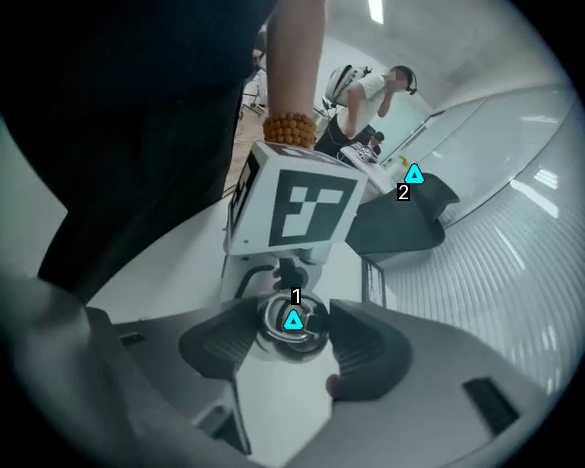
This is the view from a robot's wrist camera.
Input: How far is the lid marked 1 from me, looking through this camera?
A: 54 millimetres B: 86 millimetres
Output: B: 86 millimetres
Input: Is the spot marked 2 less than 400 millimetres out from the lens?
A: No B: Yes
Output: A: No
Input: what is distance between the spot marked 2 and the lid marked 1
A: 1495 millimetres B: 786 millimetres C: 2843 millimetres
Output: A: 1495 millimetres
